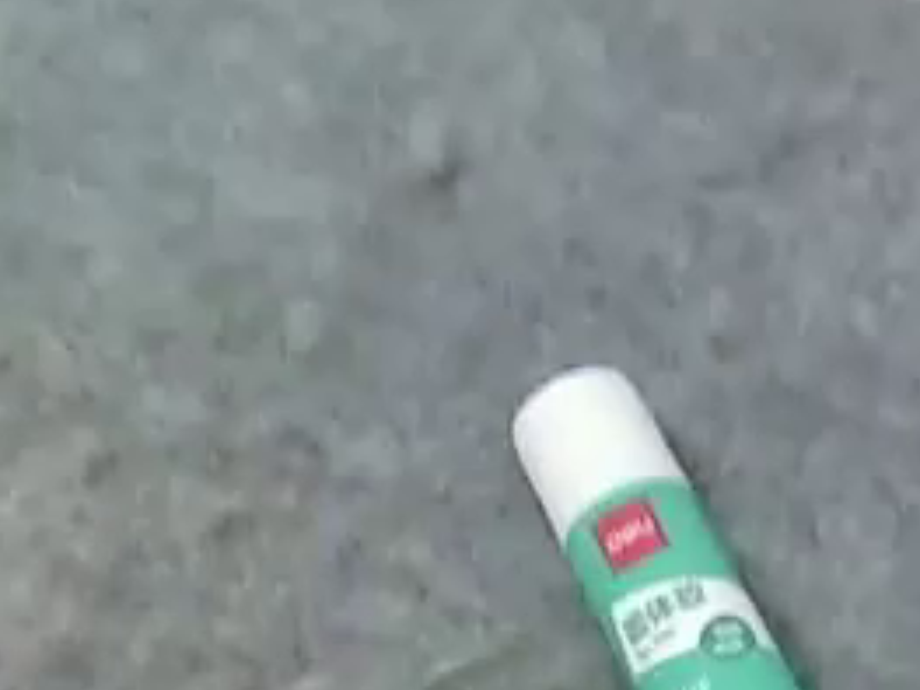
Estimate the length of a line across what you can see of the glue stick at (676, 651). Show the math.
Physical size ≈ 1.9 cm
Edge pixels: (628, 676), (756, 612)
Size in pixels = √((756 - 628)² + (676 - 612)²) = 143 px
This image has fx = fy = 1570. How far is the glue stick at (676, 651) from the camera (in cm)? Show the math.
Distance = focal length · physical size / size in pixels = 1570 · 1.9 / 143 = 20.9 cm
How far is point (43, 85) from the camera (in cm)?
29.5
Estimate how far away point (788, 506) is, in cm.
24.6
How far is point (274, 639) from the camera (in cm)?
22.5
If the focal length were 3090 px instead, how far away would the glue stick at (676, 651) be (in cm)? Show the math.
Distance = focal length · physical size / size in pixels = 3090 · 1.9 / 143 = 41.1 cm
